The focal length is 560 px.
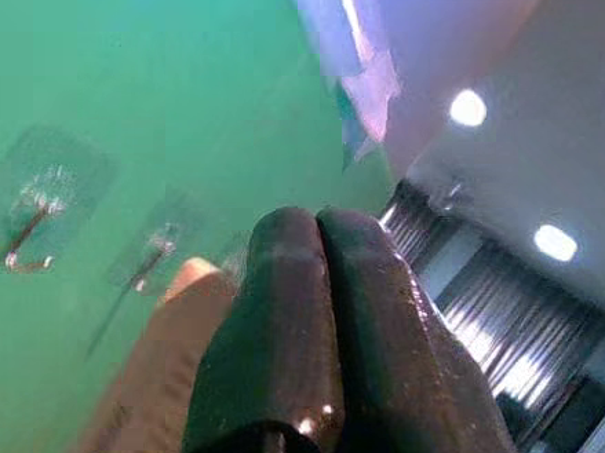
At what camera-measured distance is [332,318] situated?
0.220 feet

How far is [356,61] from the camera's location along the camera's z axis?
31.6cm

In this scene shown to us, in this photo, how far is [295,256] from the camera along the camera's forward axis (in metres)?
0.073

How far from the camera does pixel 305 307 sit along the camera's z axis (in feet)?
0.212

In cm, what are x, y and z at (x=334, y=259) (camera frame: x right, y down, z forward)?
(0.4, 0.4, 7.6)

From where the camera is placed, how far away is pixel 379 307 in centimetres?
6.7

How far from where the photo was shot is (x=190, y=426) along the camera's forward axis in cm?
6.1

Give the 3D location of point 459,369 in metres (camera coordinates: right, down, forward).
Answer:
(0.017, 0.016, 0.064)

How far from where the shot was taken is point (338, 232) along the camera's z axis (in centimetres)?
8.2

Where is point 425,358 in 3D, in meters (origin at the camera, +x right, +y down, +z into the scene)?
(0.013, 0.014, 0.062)

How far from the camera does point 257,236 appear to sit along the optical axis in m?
0.082

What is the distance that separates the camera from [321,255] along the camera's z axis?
0.252ft
